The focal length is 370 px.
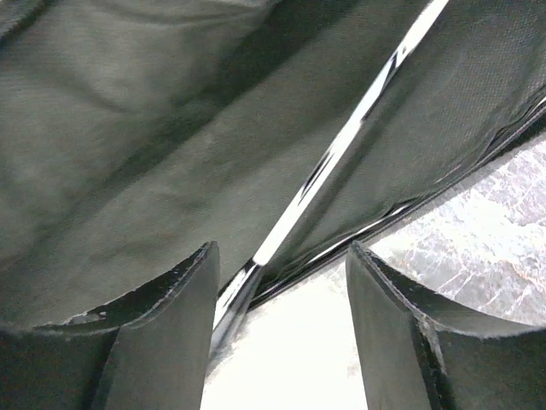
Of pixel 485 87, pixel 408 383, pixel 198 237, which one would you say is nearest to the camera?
pixel 408 383

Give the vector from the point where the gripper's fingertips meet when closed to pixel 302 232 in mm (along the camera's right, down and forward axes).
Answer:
(13, -2, 58)

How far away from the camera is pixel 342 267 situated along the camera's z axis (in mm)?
202

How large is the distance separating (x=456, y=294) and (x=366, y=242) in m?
0.053

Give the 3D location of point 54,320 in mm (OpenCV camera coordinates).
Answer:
(-142, 75, 242)

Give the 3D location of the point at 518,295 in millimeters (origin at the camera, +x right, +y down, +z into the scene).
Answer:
(122, 45, 178)

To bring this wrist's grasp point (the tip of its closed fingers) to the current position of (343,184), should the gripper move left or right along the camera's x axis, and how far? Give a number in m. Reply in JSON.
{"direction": "right", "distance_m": 0.035}

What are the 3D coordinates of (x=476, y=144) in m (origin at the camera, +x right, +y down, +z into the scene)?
(0.104, -0.031, 0.183)

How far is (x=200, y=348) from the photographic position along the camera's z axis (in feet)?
0.379

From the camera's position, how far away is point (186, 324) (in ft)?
0.331

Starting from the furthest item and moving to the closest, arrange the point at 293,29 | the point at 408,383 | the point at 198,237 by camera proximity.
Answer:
1. the point at 198,237
2. the point at 293,29
3. the point at 408,383

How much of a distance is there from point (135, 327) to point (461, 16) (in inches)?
8.16

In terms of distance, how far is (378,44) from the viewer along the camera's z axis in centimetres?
19.6

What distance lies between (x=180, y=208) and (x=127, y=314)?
156 millimetres

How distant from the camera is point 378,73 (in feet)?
0.647

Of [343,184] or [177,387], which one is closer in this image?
[177,387]

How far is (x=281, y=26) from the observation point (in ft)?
0.662

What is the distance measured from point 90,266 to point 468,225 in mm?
227

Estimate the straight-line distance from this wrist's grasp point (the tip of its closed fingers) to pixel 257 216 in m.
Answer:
0.068

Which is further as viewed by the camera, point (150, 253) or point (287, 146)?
point (150, 253)

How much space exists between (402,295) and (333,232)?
11.5 centimetres

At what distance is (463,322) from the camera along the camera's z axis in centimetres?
6.8

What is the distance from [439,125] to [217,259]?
5.24 inches

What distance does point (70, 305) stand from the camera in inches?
9.53

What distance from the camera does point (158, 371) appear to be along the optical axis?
3.14 inches

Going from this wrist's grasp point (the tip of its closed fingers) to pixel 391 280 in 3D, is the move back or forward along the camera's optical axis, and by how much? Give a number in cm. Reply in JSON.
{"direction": "back", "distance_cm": 5.0}

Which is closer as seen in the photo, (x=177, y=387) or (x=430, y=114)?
(x=177, y=387)
